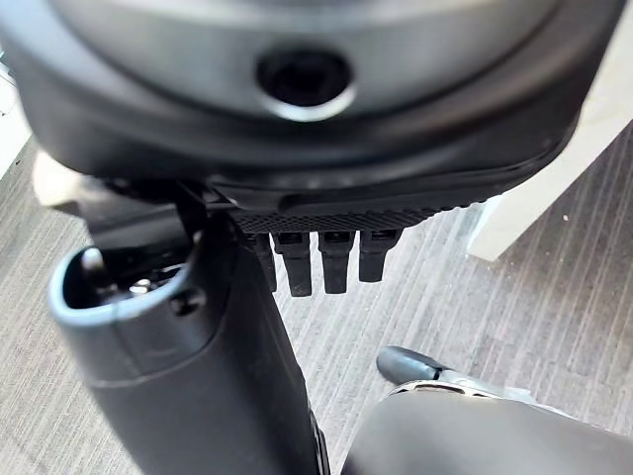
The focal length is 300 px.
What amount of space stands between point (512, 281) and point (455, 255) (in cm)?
10.6

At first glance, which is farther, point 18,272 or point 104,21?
point 18,272

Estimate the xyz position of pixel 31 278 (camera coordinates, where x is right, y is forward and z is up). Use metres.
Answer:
(-0.905, 0.951, -0.094)

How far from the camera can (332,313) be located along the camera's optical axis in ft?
2.040

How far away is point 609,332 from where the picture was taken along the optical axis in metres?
0.497

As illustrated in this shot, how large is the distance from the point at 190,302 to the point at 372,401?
23.68 inches

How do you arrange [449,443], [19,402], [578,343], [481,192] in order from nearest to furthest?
[481,192], [449,443], [578,343], [19,402]

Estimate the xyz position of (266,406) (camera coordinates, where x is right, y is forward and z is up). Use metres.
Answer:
(-0.011, 0.067, -0.035)

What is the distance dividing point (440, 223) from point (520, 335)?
0.243 m

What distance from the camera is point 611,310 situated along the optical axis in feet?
1.645

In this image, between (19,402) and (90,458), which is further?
(19,402)

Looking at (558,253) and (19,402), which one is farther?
(19,402)

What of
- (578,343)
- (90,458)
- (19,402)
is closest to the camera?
(578,343)

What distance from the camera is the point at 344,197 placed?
6.3 centimetres

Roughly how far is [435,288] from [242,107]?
59.4 cm

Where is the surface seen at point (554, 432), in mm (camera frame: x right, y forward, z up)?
(87, 108, -67)

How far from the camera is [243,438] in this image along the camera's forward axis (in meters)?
0.064

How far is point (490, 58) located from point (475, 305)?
0.596 metres

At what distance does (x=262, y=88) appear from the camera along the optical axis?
0.139 ft

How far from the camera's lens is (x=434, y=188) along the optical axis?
6.0 centimetres

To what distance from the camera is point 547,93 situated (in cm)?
4.4

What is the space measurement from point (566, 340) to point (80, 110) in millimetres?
682

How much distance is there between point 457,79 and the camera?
0.041 metres
